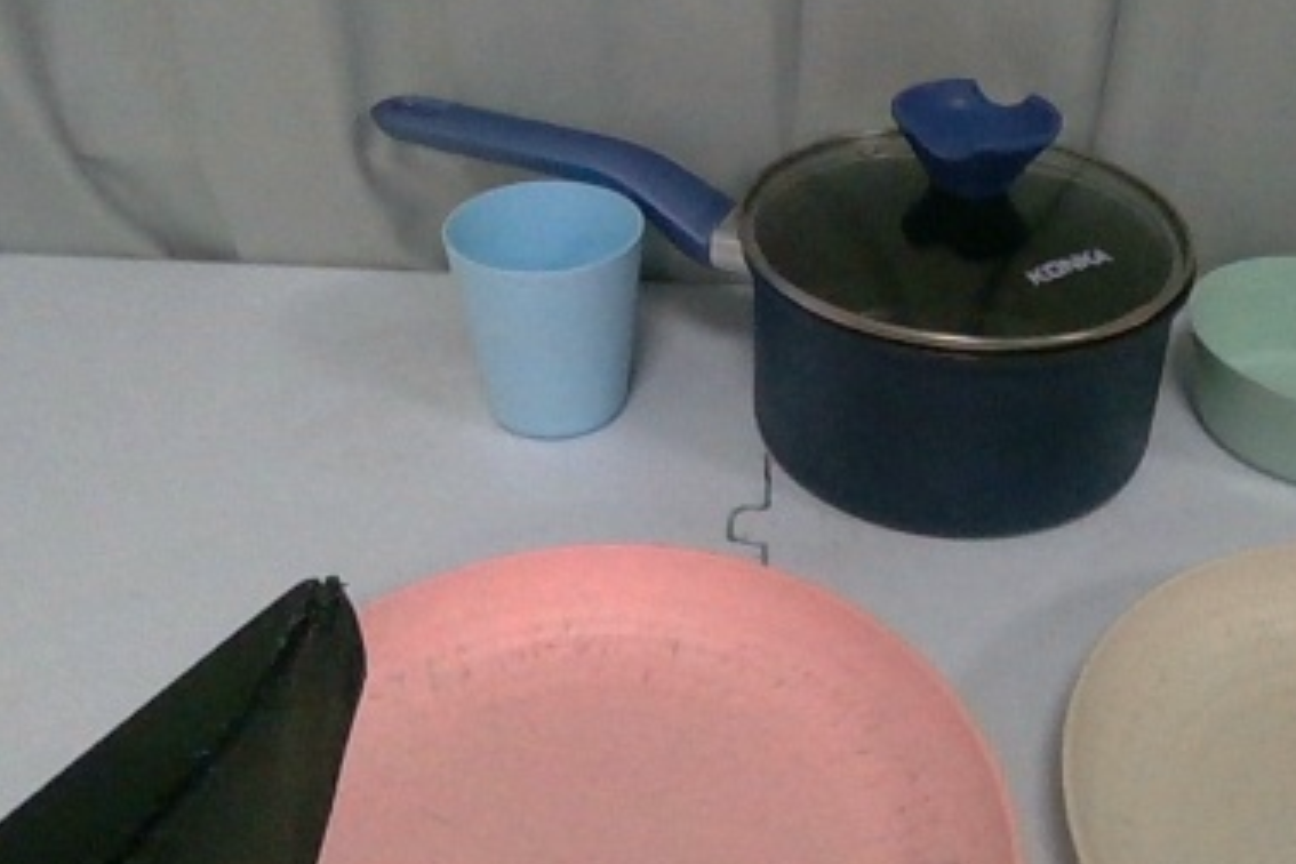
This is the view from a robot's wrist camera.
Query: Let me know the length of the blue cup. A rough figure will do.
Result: ~10 cm
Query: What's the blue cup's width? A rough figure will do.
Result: ~7 cm
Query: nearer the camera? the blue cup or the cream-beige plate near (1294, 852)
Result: the cream-beige plate
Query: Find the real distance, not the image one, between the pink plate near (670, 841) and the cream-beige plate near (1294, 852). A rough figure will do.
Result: ~17 cm
